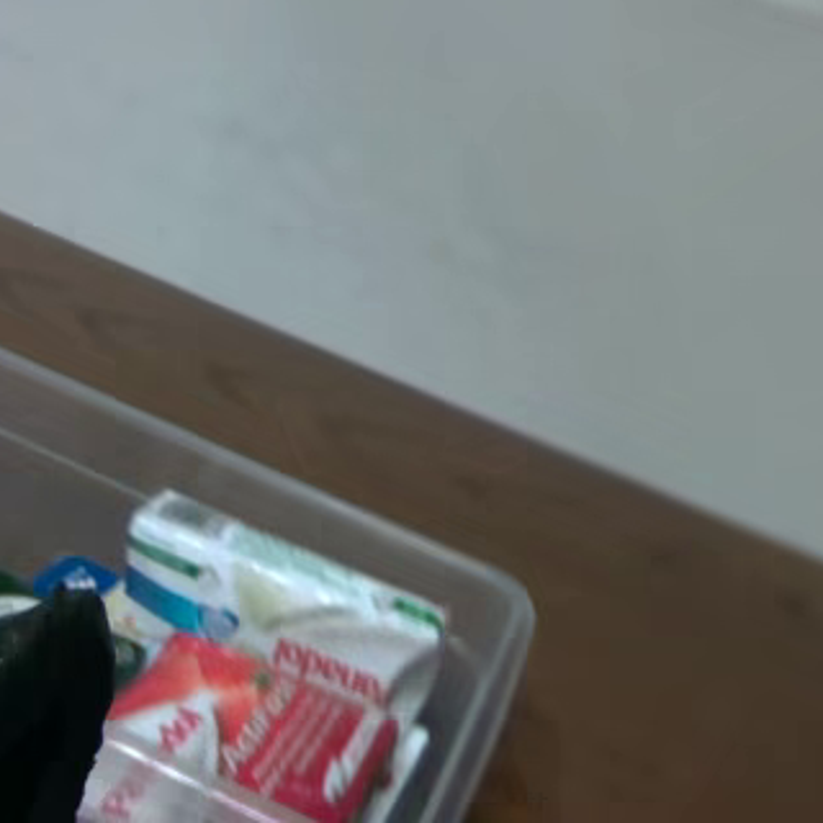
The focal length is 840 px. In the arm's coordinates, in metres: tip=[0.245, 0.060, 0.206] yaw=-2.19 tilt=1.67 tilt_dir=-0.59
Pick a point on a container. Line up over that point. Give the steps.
Container: at (16, 461)
Going straight down, the gripper lands: below the image
Error right in the image ≈ -0.178 m
Error up in the image ≈ 0.231 m
Image right, in the arm's axes = (cos(yaw), sin(yaw)) = (cos(-2.19), sin(-2.19)) = (-0.580, -0.814)
Image up, in the arm's axes = (-sin(yaw), cos(yaw)) = (0.814, -0.580)
Move = error right × image right + error up × image up = -0.178 × (-0.580, -0.814) + 0.231 × (0.814, -0.580) = (0.291, 0.011) m
Goal = tip + move = (0.245, 0.060) + (0.291, 0.011) = (0.536, 0.071) m
Length of the move = √(0.291² + 0.011²) = 0.291 m
Lined up already (within 0.02 m)? 0.291 ≥ 0.02, so no
